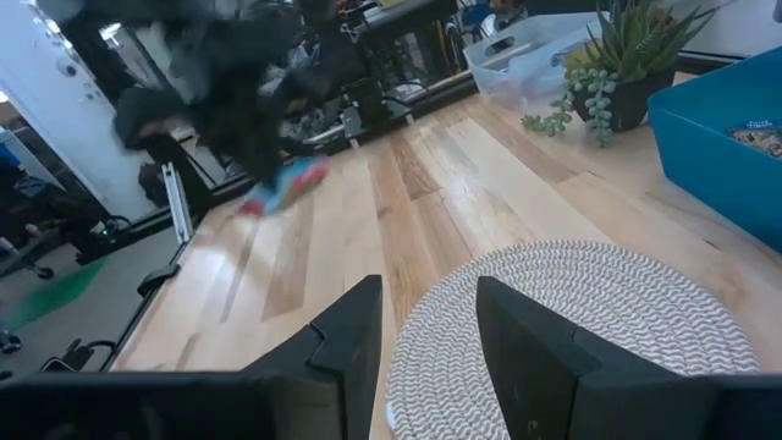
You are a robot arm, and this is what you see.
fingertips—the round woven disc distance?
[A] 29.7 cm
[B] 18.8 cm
B
